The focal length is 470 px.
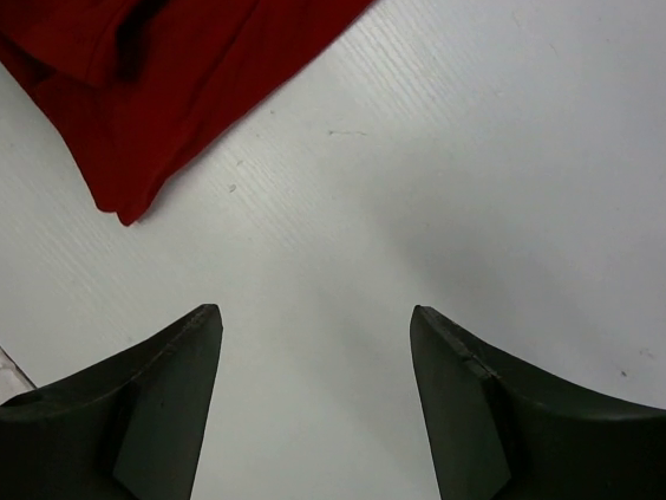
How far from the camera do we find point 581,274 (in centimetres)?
26.1

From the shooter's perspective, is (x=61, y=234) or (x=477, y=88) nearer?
(x=477, y=88)

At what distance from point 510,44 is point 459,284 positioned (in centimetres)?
13.0

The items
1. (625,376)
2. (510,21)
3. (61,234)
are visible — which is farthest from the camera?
(61,234)

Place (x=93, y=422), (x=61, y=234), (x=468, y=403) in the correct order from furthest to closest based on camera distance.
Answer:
(x=61, y=234), (x=468, y=403), (x=93, y=422)

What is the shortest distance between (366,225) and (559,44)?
134 mm

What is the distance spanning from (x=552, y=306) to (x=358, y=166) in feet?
0.445

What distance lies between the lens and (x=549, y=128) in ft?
0.805

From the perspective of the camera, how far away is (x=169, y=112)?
260mm

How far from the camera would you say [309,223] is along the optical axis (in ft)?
0.905

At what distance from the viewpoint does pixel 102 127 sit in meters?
0.268

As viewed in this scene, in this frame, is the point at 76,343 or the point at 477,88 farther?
the point at 76,343

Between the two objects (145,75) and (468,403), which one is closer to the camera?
(468,403)

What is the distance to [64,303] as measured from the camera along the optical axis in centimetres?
31.4

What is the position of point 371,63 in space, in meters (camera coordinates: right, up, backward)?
(0.020, 0.100, -0.250)

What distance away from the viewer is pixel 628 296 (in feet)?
0.854

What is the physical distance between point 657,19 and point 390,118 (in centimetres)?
13.3

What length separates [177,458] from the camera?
104 mm

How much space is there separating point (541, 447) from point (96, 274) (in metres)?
0.306

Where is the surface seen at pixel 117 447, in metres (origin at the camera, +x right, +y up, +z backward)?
(-0.035, -0.032, -0.074)

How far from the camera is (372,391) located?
29.7cm

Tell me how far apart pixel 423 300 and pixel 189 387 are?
0.187m

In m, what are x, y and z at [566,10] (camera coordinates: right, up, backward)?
(0.115, 0.118, -0.232)
